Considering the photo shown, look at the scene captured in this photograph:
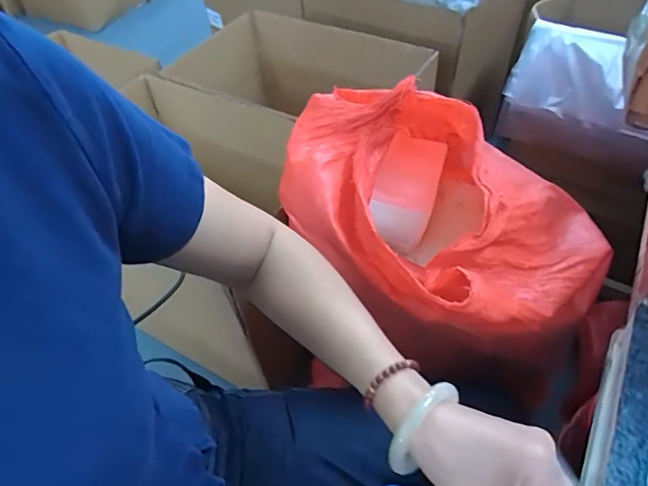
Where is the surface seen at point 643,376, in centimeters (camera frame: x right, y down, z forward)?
(28.9, 12.1, 40.6)

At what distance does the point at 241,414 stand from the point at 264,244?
0.258 meters

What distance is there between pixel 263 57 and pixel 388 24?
35.1cm

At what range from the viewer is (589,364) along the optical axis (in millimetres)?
899

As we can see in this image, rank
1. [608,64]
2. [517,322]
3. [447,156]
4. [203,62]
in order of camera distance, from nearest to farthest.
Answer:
[517,322]
[447,156]
[608,64]
[203,62]

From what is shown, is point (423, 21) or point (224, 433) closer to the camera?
point (224, 433)

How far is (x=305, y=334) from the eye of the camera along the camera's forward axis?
1.296 feet

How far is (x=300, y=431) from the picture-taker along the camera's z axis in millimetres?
539

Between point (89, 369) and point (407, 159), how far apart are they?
60.3 centimetres

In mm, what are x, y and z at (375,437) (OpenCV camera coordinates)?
(61, 228, 534)

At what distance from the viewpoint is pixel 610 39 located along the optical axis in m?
0.927

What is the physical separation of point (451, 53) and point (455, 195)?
2.047 ft

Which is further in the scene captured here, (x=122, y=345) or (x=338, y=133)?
(x=338, y=133)

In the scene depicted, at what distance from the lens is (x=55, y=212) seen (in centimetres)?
21.6

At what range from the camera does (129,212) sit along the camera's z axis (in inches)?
10.75

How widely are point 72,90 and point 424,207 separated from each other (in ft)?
1.584

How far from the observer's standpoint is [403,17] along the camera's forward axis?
1.149 m

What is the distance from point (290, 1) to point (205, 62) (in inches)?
14.65

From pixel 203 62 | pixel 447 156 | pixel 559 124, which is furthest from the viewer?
pixel 203 62

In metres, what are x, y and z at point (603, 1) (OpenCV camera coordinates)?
(0.671, -0.580, 1.078)

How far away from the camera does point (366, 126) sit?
0.593 meters

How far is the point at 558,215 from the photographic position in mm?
586
